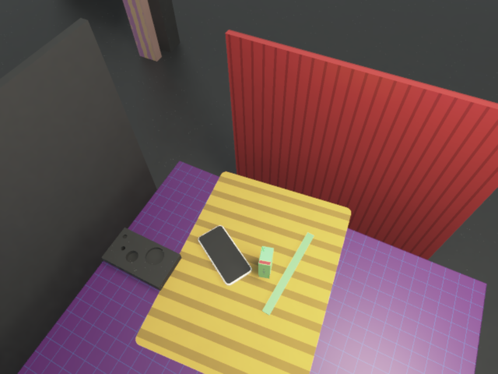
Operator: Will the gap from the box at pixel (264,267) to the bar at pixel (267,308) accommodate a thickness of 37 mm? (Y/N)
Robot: N
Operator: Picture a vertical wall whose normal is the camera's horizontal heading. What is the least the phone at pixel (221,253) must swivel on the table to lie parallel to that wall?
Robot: 57°
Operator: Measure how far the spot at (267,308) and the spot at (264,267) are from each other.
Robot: 90 mm
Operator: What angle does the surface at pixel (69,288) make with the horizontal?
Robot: 90°
